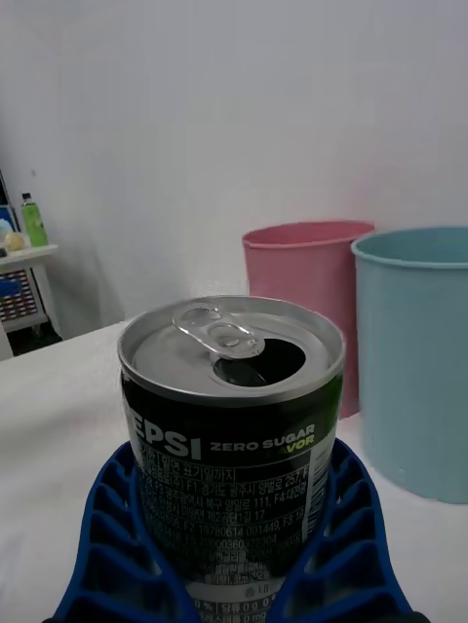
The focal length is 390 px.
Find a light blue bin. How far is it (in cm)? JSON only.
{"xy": [411, 302], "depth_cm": 29.0}
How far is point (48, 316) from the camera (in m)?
2.313
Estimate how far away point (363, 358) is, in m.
0.367
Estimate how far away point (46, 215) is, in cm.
174.3
